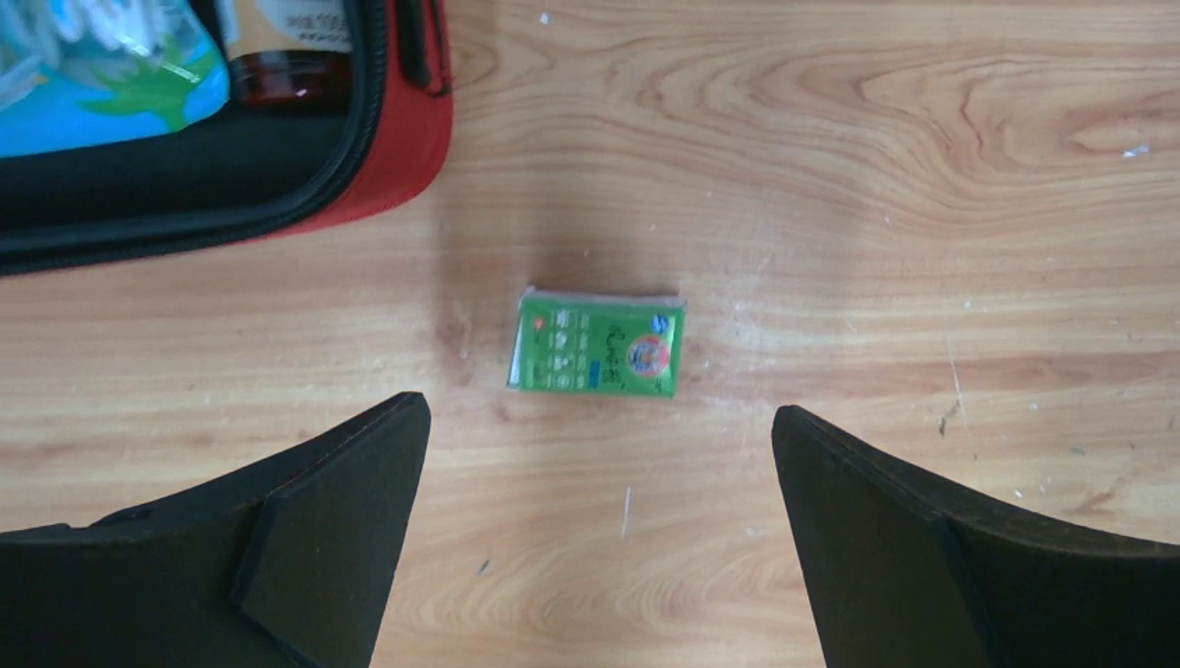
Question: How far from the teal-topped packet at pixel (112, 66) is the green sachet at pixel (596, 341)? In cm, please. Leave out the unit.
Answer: 15.7

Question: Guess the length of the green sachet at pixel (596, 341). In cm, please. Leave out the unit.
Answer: 5.6

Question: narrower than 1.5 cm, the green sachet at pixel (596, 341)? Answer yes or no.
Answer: no

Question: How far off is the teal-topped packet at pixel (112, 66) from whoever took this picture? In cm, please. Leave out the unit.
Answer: 16.0

